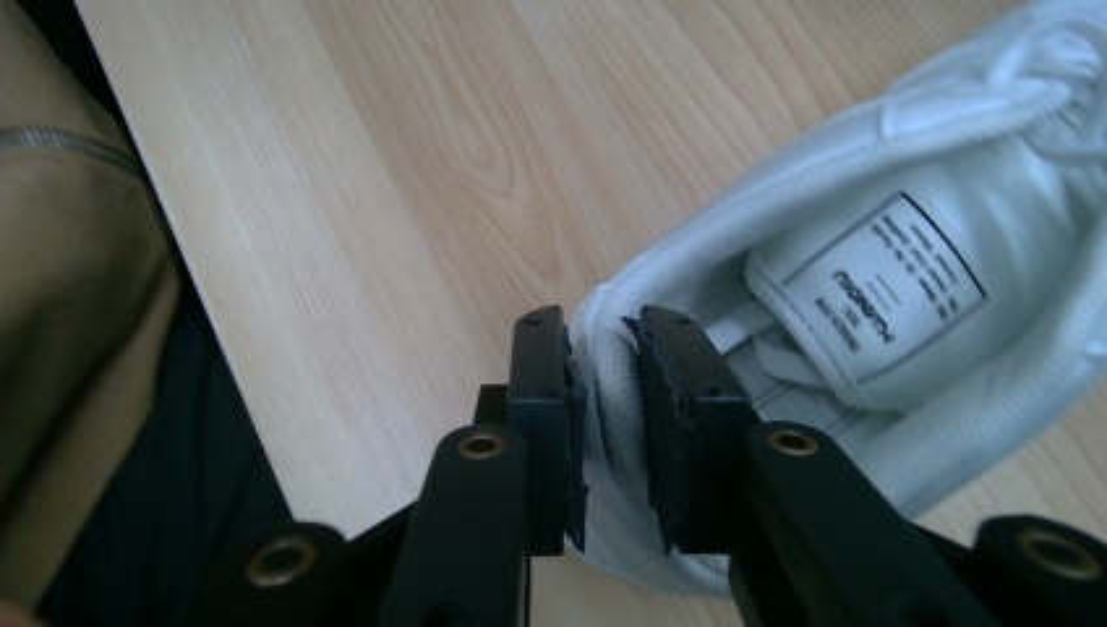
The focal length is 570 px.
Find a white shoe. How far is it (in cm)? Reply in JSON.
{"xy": [886, 275], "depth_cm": 12.5}
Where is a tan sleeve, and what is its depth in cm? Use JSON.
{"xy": [87, 265], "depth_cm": 24.0}
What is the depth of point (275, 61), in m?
0.226
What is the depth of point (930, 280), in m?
0.123
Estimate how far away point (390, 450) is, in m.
0.194
